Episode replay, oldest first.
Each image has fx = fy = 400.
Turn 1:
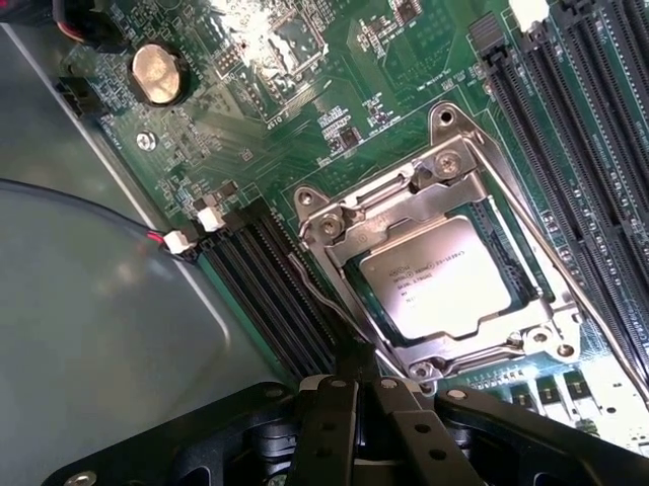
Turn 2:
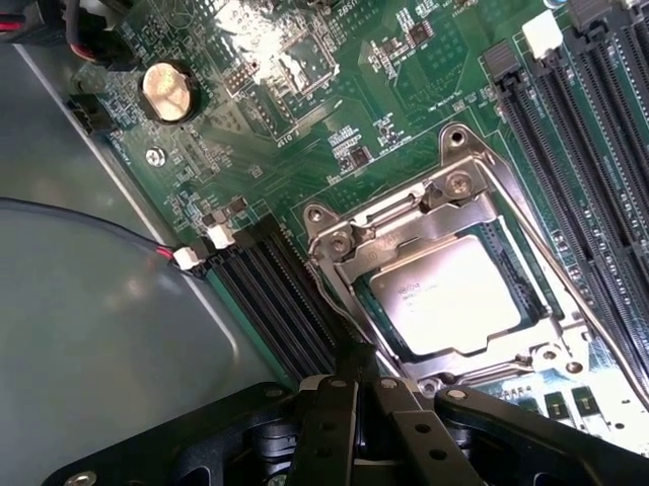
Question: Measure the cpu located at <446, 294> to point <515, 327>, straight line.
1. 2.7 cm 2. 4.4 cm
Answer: 1

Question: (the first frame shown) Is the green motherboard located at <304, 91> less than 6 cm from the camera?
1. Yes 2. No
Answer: 2

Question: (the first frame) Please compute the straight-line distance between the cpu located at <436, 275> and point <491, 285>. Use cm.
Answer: 1.8 cm

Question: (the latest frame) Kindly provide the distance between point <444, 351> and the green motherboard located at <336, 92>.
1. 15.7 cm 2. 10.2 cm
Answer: 2

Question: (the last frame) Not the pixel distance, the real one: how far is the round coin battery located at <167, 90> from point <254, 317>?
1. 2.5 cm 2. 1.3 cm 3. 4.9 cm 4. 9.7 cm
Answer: 4

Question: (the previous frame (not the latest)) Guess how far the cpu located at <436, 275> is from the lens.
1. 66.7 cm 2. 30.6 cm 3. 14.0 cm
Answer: 3

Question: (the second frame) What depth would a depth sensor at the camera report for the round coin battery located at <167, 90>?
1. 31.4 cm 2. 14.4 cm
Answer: 2

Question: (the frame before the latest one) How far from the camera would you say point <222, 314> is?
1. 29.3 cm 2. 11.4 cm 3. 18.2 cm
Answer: 3

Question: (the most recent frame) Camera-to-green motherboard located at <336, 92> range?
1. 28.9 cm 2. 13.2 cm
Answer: 2

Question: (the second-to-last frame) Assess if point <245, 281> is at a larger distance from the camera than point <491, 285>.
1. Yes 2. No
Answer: 1

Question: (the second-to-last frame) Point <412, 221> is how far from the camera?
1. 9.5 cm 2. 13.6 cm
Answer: 2

